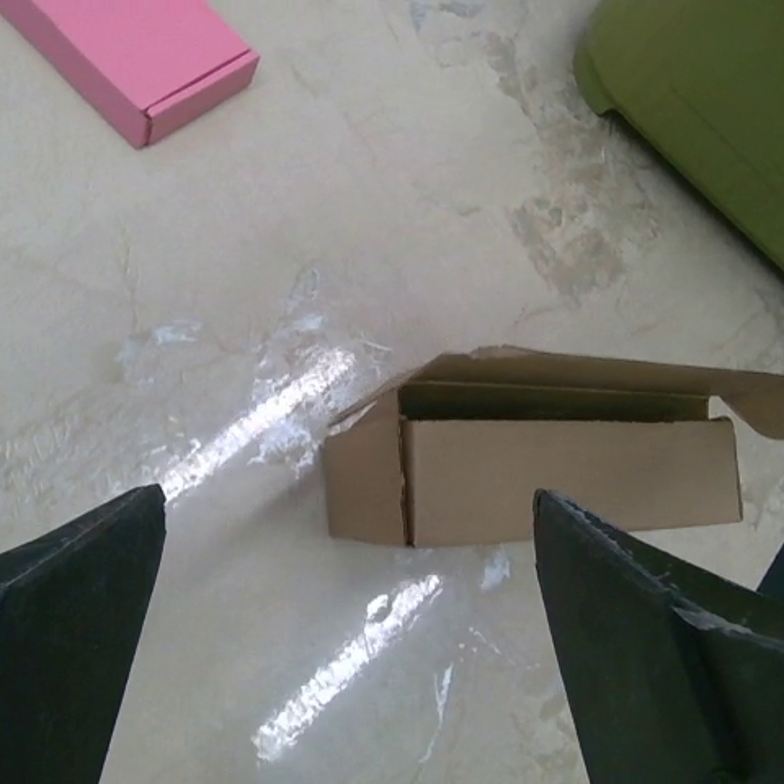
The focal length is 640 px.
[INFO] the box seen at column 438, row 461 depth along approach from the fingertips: 6.5cm
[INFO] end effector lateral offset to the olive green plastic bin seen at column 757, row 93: right 25.3cm
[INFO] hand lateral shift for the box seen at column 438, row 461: right 3.1cm
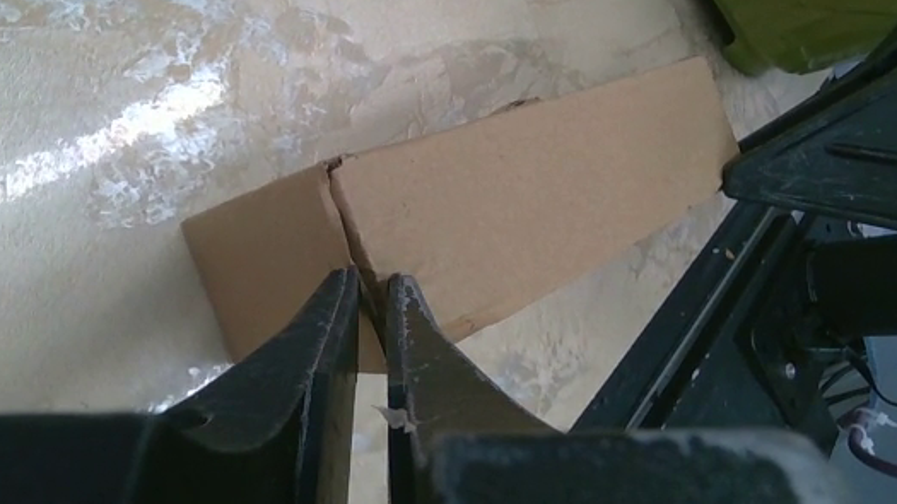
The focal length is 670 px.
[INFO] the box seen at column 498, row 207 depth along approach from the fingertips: 2.9cm
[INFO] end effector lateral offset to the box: right 3.2cm
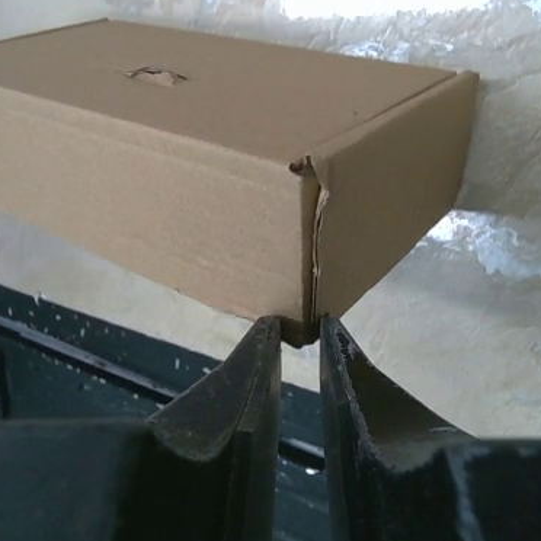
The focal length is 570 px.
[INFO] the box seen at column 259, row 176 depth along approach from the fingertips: 1.4cm
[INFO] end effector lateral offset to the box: left 0.9cm
